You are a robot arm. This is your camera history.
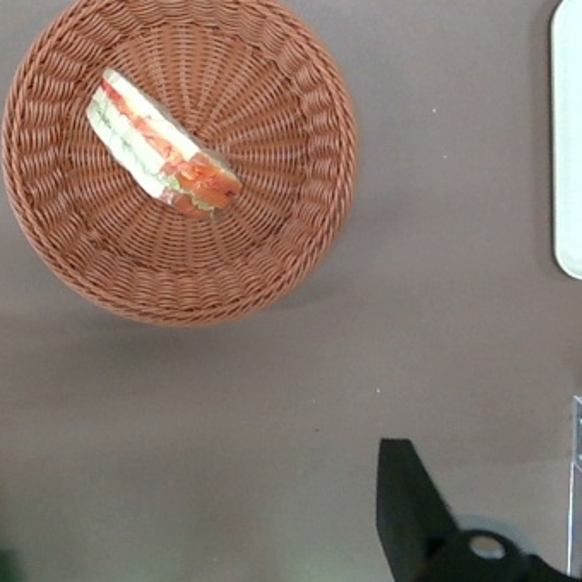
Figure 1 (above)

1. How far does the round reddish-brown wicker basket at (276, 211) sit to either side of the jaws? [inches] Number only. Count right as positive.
+2.0
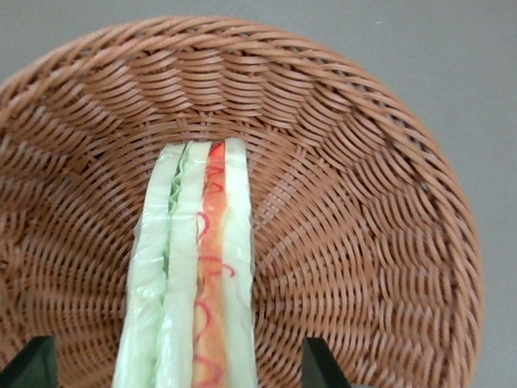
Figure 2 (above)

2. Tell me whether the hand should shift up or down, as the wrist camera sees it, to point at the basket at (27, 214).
up
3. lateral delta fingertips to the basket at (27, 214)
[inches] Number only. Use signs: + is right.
-3.8
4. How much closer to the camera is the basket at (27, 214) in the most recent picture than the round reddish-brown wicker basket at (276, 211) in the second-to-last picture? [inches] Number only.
14.0
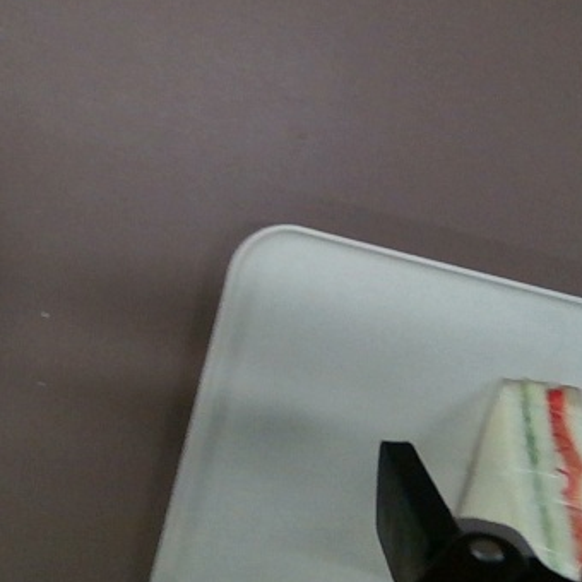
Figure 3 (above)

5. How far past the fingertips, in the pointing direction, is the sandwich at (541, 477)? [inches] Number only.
6.4
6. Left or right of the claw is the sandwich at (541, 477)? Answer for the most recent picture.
right
